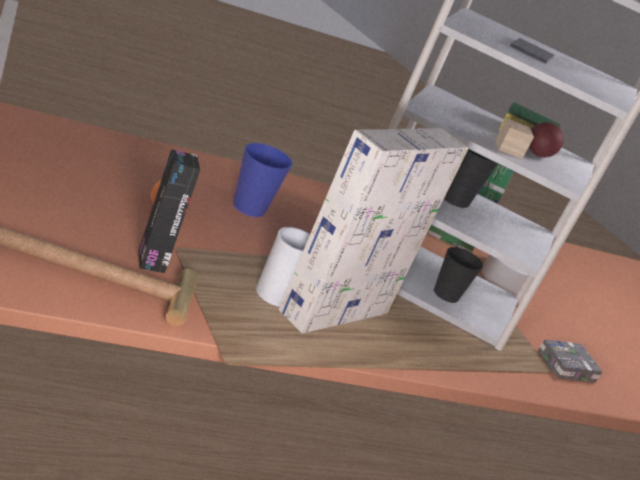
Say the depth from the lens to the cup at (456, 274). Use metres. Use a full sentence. The cup at (456, 274) appears at a camera distance of 1.57 meters.
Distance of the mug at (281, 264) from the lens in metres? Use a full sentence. Measured from the camera, the mug at (281, 264) is 1.39 meters away.
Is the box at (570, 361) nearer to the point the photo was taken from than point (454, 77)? Yep
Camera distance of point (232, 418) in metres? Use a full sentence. The distance from the camera to point (232, 418) is 2.58 meters.
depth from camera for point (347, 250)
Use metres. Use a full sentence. Point (347, 250) is at a depth of 1.33 meters.
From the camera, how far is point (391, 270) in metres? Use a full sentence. Relative to the camera, point (391, 270) sits at a depth of 1.44 meters.
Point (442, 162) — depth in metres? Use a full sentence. From the look of it, point (442, 162) is 1.35 meters from the camera.
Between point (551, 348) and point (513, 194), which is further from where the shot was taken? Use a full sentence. Measured from the camera, the farther of point (513, 194) and point (551, 348) is point (513, 194).
